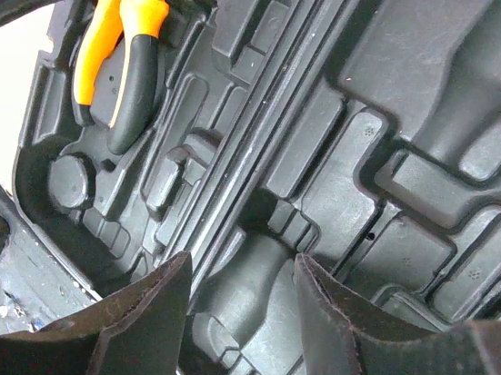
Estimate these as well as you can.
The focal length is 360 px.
[request] whats the distance to the pliers from the gripper fingers
Options: 13.3 centimetres | 59.5 centimetres | 125.8 centimetres | 28.2 centimetres
[reply] 13.3 centimetres
[request] Report fingertip-to-black tool case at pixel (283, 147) range.
Options: 5.3 centimetres | 2.8 centimetres
[reply] 5.3 centimetres
